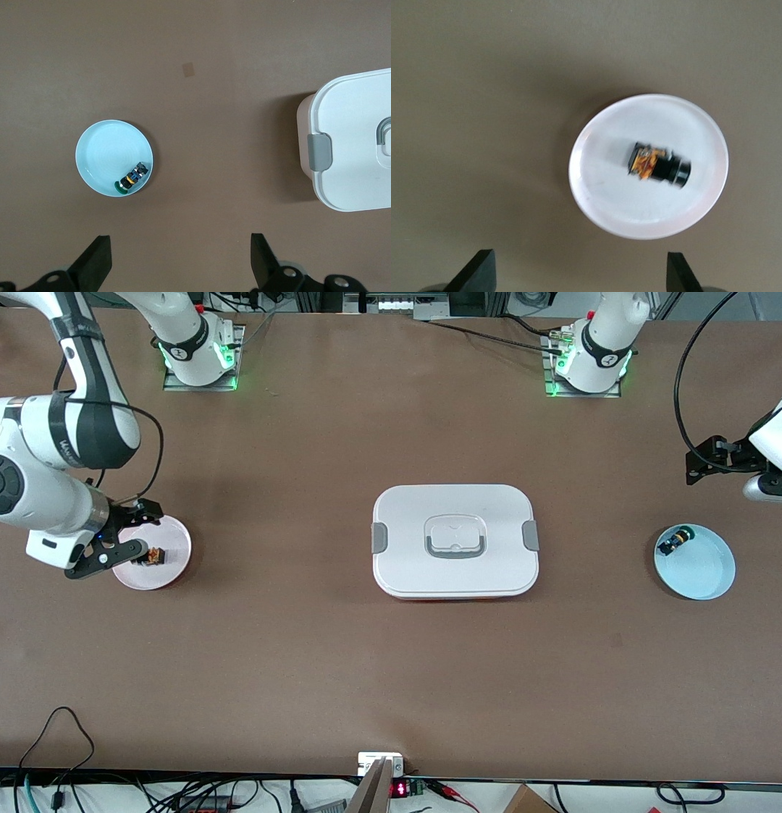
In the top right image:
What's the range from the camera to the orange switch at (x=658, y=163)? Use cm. Measured from the camera, the orange switch at (x=658, y=163) is 32.1 cm away.
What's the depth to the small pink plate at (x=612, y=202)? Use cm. In camera coordinates, the small pink plate at (x=612, y=202) has a depth of 36.9 cm.
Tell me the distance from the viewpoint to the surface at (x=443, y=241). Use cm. From the look of it, the surface at (x=443, y=241) is 41.0 cm from the camera.
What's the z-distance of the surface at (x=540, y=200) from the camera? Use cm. Looking through the camera, the surface at (x=540, y=200) is about 37.9 cm away.
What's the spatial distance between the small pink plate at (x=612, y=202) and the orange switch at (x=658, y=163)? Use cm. The distance of the small pink plate at (x=612, y=202) from the orange switch at (x=658, y=163) is about 8.4 cm.
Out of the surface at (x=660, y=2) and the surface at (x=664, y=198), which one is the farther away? Comparing the surface at (x=660, y=2) with the surface at (x=664, y=198), the object at greater depth is the surface at (x=664, y=198).
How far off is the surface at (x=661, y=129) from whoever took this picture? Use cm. In this image, the depth of the surface at (x=661, y=129) is roughly 33.2 cm.
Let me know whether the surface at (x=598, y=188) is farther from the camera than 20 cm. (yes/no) yes
